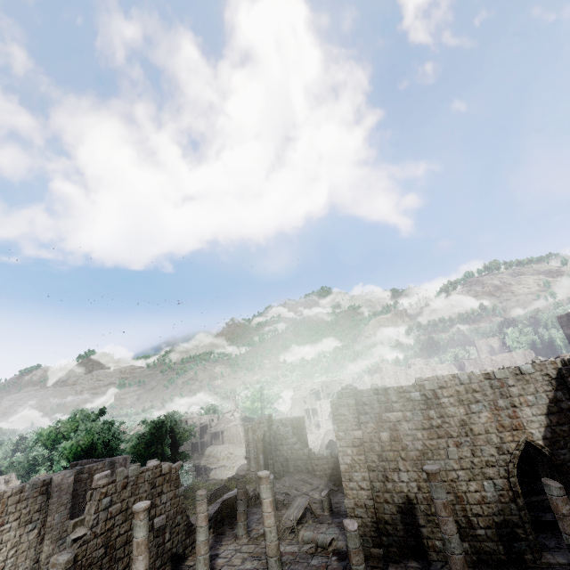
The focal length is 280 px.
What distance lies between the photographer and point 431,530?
12.2m

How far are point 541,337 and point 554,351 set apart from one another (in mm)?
3859

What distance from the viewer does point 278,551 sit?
11742mm

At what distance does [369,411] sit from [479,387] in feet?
16.8

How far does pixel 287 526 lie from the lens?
50.8 feet

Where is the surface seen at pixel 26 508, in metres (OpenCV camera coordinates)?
(-16.91, 14.58, 18.62)

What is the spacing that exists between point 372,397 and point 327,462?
12.3m

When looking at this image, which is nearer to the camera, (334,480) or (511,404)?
(511,404)

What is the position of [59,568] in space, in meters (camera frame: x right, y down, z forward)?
(-7.97, 10.01, 10.05)

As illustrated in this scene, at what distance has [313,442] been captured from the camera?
45094 mm

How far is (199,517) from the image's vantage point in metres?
13.1

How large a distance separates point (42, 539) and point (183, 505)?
40.1ft

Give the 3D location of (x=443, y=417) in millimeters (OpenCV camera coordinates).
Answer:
(7332, 6134, 13219)

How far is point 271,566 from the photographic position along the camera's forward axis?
37.8ft

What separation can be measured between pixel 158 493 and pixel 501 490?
1565 centimetres

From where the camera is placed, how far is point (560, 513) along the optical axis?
8891 millimetres

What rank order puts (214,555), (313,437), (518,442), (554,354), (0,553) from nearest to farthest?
(518,442), (214,555), (0,553), (313,437), (554,354)

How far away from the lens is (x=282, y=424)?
113 ft

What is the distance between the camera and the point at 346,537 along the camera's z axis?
10.9m

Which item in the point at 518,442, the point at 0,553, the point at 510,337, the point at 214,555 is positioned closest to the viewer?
the point at 518,442

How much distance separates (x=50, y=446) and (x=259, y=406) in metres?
44.3

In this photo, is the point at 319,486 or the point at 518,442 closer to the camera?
the point at 518,442

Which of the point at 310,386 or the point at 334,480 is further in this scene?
the point at 310,386
